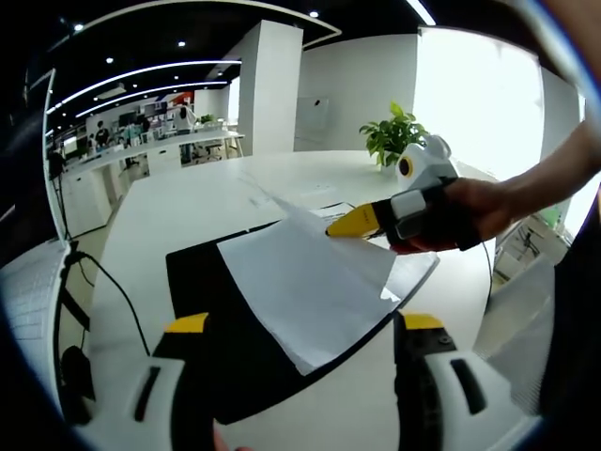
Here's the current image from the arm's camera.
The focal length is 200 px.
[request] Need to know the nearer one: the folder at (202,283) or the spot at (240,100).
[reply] The folder at (202,283).
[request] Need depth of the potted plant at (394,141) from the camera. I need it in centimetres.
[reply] ~79.5 centimetres.
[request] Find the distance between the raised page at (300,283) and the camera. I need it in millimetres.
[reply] ~302 millimetres.
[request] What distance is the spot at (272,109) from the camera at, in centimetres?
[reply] ~255.1 centimetres.
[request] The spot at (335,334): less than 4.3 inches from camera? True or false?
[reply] False.
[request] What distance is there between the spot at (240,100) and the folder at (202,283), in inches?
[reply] ~126.0 inches.
